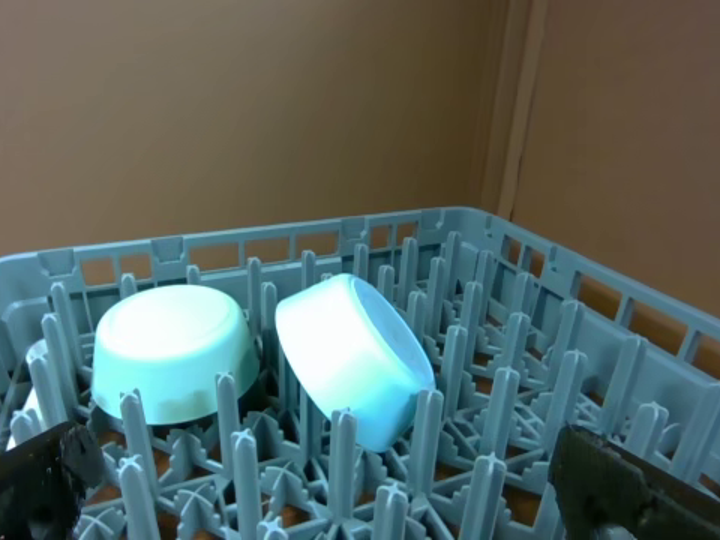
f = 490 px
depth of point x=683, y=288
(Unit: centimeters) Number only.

49.0

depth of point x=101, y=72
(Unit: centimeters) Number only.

48.8

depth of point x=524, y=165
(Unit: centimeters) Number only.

69.8

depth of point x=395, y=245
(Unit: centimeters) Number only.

53.6

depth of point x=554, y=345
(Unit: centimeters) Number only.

44.6

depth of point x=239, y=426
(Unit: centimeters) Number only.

28.9

